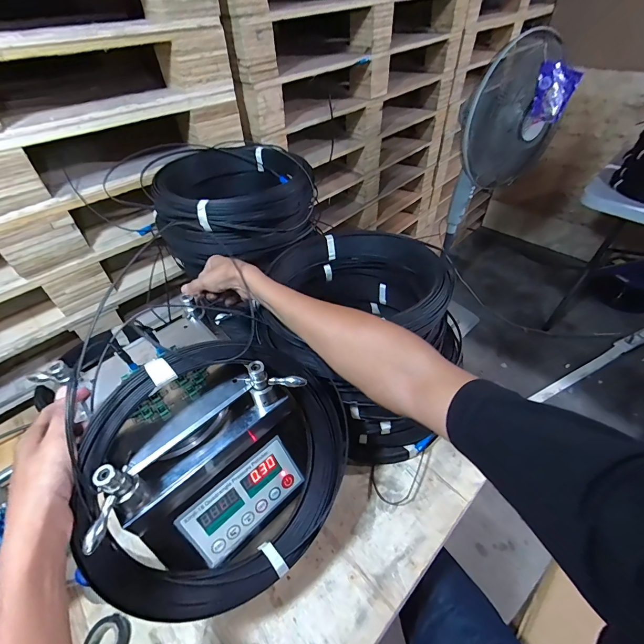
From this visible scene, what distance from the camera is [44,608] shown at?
25.1 cm

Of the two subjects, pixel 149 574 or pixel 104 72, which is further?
pixel 104 72

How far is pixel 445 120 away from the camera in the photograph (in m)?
1.441

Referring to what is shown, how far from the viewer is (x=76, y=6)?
0.917 meters

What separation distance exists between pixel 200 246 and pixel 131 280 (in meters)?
0.347

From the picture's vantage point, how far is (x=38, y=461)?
0.305 metres

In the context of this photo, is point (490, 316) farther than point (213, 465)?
Yes

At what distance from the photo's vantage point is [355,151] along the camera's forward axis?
1.205m

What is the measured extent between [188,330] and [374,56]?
3.333 feet

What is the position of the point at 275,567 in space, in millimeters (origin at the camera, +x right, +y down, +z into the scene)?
(-57, 298, 407)

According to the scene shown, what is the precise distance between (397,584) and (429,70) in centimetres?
158.5

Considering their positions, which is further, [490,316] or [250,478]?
[490,316]

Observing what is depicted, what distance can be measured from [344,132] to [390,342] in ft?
3.744

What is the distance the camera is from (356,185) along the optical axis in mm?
1331

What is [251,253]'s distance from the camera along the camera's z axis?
2.169 ft

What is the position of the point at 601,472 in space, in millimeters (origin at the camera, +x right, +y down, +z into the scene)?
(177, 95, 212)

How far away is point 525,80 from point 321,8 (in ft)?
1.987

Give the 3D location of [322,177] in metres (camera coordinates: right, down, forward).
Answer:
(0.001, -0.581, 1.348)

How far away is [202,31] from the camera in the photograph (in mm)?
681

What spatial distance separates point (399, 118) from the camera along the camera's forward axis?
1266 millimetres

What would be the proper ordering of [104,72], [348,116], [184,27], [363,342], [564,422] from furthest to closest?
[348,116] → [104,72] → [184,27] → [363,342] → [564,422]

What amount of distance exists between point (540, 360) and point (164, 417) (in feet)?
6.163

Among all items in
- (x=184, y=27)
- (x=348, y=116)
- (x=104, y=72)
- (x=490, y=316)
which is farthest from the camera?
(x=490, y=316)
